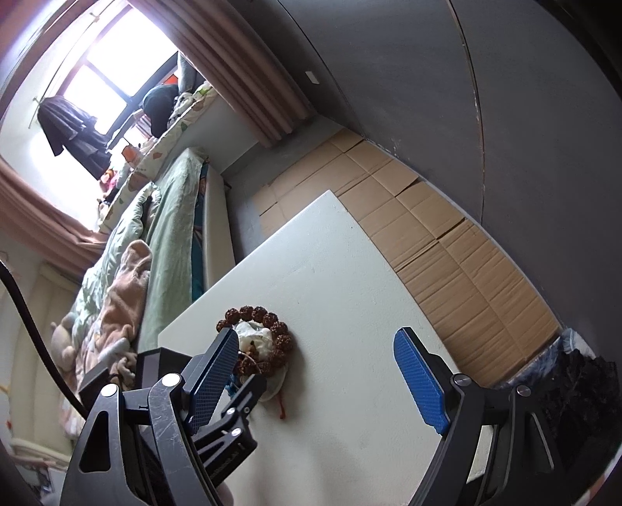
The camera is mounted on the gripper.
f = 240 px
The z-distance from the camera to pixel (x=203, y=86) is 109.4 centimetres.
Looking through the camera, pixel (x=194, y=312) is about 36.2 centimetres away.
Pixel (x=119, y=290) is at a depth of 49.1 centimetres.
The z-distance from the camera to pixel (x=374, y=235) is 78.1 centimetres.
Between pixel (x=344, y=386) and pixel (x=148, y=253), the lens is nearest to pixel (x=344, y=386).
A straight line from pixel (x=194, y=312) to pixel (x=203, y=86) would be 153.0 centimetres long.
